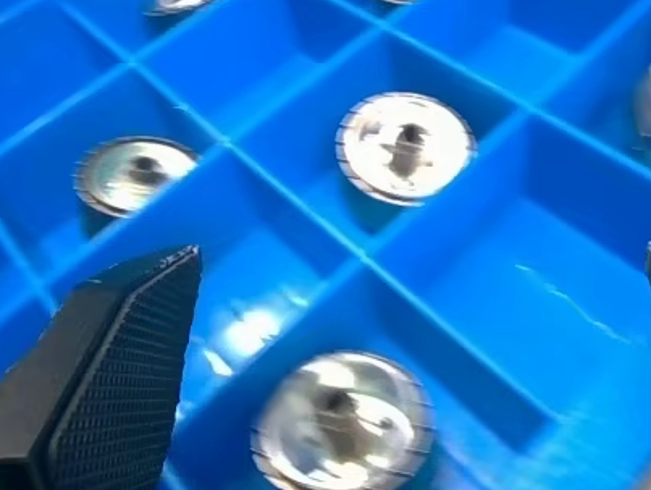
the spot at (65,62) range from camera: 22 cm
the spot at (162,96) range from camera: 19 cm
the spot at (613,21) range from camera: 18 cm
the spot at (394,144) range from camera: 17 cm
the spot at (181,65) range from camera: 20 cm
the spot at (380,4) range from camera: 21 cm
